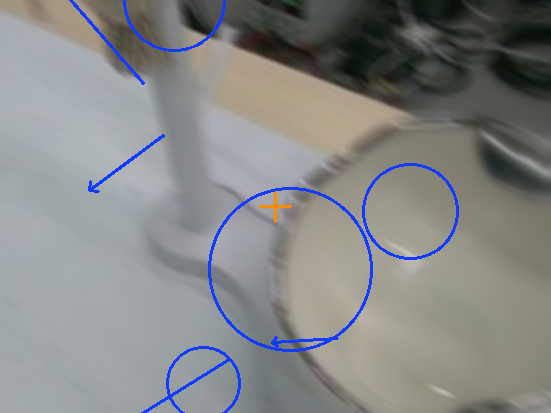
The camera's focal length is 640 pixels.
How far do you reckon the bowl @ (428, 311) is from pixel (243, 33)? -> 153.0cm
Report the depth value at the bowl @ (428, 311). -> 31.7cm
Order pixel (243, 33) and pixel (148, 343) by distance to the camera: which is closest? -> pixel (148, 343)
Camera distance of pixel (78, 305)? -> 34.8cm
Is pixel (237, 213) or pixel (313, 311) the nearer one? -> pixel (313, 311)
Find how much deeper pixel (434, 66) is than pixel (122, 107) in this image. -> 107.5cm
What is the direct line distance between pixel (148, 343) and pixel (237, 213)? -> 9.1cm
